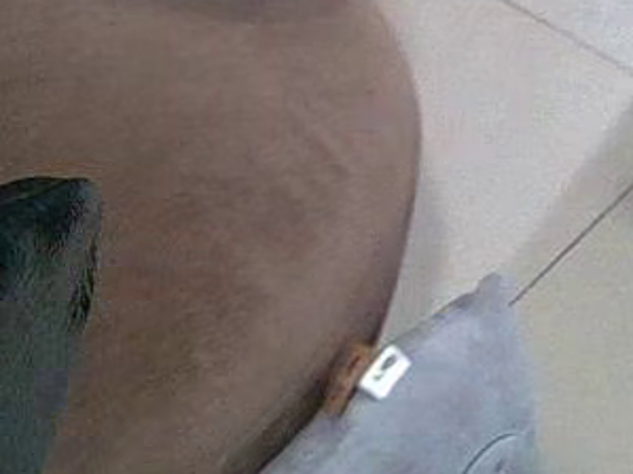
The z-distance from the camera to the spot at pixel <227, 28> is 61.4 cm.
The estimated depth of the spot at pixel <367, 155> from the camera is 56.2 cm.
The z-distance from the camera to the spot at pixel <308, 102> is 57.2 cm.
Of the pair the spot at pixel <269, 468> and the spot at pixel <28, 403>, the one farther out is the spot at pixel <269, 468>.
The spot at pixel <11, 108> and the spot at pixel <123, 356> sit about 18.8 cm from each other.
